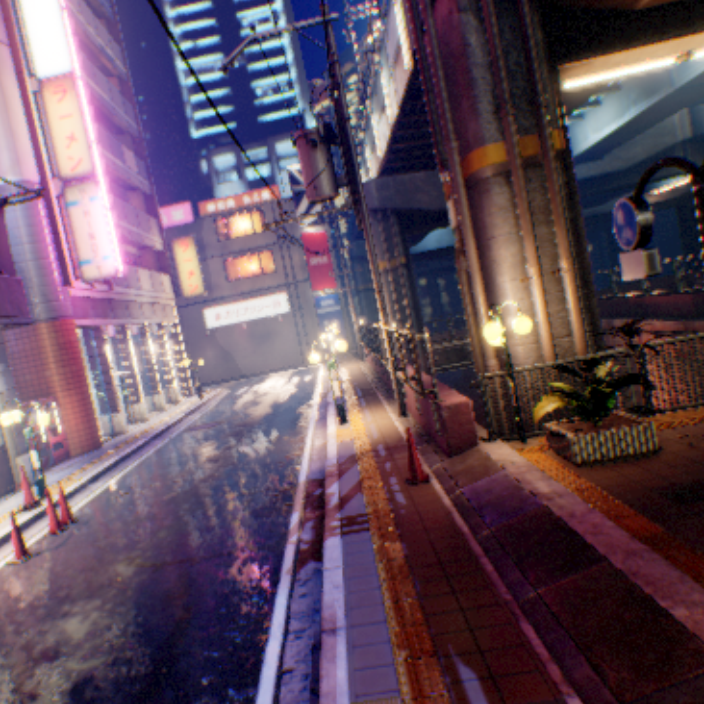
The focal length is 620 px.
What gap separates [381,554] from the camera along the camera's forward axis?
7079mm

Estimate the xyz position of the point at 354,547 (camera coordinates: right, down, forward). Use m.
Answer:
(0.00, 2.38, 7.45)

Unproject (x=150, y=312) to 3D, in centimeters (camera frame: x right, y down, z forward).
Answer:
(-998, -190, 2934)

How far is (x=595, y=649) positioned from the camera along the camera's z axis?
4.58 metres

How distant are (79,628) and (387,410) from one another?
11.0 metres

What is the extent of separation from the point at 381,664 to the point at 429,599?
1096 millimetres

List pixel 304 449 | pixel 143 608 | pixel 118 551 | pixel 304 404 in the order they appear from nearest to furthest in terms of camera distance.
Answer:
pixel 143 608
pixel 118 551
pixel 304 449
pixel 304 404

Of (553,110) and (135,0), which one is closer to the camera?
(553,110)

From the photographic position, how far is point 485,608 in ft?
18.2

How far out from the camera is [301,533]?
8.83 m

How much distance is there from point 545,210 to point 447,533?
6277mm

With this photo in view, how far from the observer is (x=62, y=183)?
21.3 m

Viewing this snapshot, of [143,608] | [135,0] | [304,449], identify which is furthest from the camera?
[135,0]

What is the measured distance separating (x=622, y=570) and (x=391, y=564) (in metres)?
2.35

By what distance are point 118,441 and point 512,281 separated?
50.4 ft

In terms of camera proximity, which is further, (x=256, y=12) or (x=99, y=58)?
(x=256, y=12)

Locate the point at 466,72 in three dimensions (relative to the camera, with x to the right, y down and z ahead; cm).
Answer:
(187, -474, 1090)

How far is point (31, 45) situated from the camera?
2002cm

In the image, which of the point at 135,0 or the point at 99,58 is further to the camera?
the point at 135,0

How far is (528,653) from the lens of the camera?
4784 mm

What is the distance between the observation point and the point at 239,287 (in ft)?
145

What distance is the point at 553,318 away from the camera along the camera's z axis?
11238 millimetres

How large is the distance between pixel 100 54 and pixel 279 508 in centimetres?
2808
